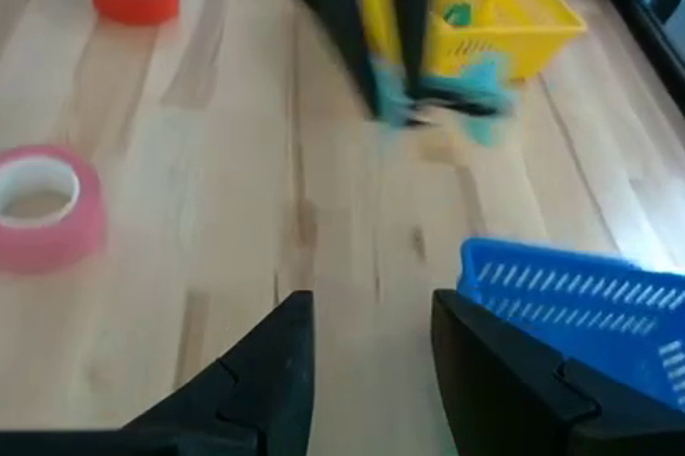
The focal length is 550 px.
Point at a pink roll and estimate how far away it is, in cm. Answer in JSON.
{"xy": [29, 244], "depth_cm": 24.0}
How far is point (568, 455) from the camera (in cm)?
6.4
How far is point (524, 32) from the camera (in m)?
0.385
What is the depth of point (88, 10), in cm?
37.6
